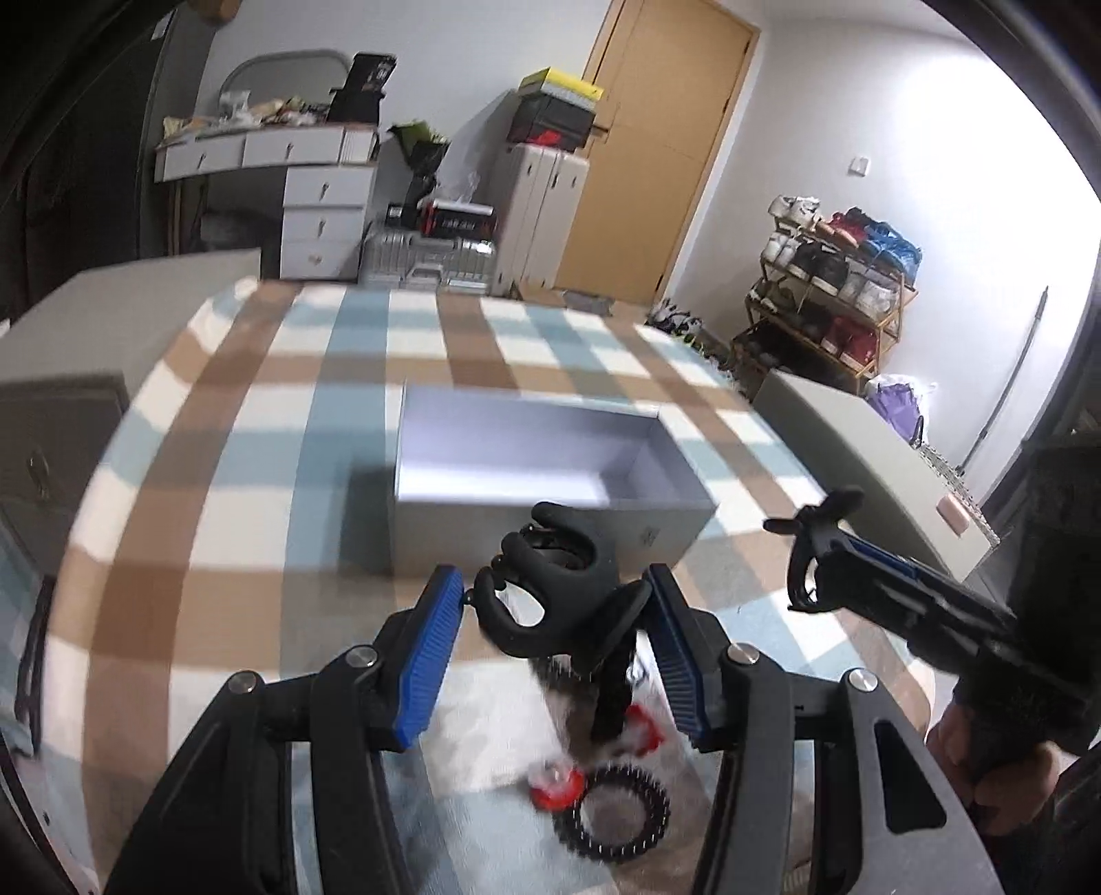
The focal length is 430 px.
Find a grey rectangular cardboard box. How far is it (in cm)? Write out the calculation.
Location: (479, 455)
Endpoints: (395, 480), (711, 498)
Apparent size = sqrt((711 - 395)^2 + (498 - 480)^2) = 317 px
Real size: about 20.2 cm
Depth = focal length * real size / apparent size = 430 * 20.2 / 317 = 27.4 cm
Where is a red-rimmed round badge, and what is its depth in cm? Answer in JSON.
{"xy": [556, 784], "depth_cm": 14.3}
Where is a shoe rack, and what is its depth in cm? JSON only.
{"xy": [888, 330], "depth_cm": 112.4}
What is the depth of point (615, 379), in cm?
48.0
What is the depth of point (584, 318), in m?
0.623
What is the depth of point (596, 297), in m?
2.348
